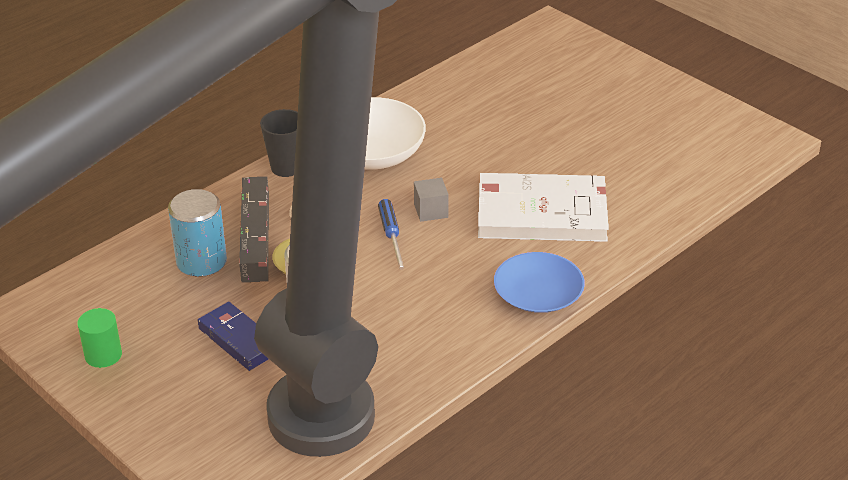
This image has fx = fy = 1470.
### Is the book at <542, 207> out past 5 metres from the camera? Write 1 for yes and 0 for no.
0

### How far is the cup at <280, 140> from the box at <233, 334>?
Roughly 0.4 metres.

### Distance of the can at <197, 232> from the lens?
Roughly 2.1 metres.

